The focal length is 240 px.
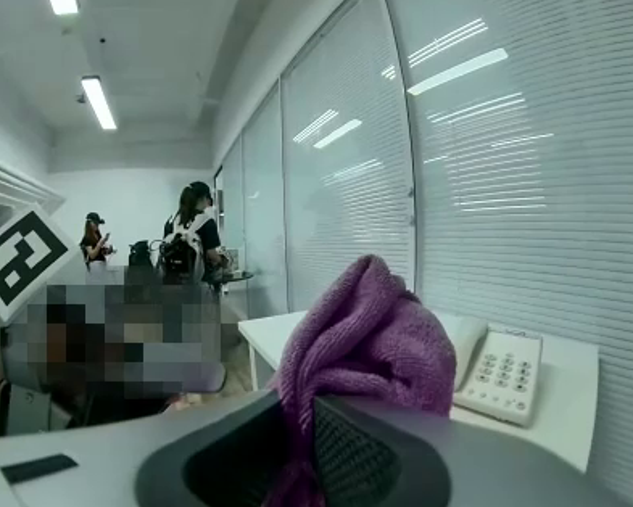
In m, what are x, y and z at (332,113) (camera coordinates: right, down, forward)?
(0.101, -0.795, 1.278)

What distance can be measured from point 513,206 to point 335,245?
0.87 m

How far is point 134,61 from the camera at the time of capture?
7.108 feet

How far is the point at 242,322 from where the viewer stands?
2.419 feet

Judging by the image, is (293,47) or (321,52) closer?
(321,52)

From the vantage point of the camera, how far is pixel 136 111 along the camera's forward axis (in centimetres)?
315.0

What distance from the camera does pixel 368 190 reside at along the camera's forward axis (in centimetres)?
110.4

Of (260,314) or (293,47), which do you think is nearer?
(293,47)

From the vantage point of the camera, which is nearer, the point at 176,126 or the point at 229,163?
the point at 229,163

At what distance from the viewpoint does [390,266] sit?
1.02 m

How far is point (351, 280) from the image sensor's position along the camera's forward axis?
0.11m

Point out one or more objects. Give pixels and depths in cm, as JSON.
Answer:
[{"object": "telephone", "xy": [508, 375], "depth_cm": 30.3}, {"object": "cloth", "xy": [364, 342], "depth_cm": 10.2}]

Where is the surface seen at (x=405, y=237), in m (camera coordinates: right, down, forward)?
(0.354, -0.065, 0.949)

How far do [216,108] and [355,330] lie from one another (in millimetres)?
4721

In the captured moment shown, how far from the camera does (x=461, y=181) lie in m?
0.74

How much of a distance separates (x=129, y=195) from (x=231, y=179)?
2.01 meters

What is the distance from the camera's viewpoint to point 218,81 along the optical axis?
3002 mm

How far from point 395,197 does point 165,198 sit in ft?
13.63
